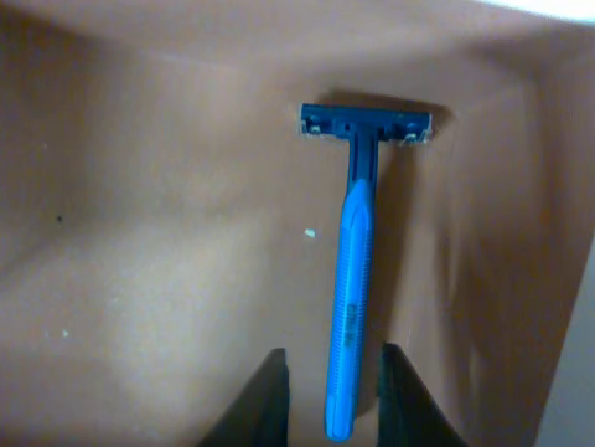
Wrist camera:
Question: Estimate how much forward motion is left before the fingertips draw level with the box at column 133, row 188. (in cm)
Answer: 6.0

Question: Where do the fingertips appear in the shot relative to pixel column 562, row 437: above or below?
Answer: above

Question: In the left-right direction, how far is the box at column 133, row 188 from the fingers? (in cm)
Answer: 6.5 left

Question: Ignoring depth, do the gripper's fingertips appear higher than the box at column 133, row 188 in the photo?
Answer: no

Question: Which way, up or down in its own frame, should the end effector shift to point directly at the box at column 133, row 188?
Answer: up

